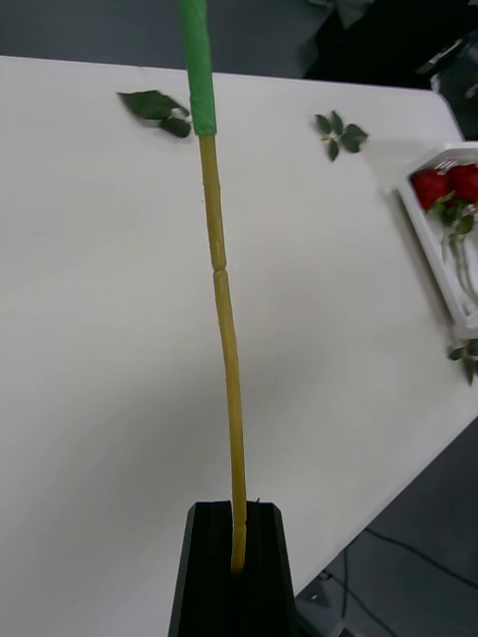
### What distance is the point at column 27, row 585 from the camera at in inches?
13.5

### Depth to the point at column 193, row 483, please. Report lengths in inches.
17.4

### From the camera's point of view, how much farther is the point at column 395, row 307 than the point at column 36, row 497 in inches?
13.6

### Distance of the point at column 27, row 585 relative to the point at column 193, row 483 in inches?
7.0

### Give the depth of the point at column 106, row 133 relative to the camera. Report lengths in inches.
19.7

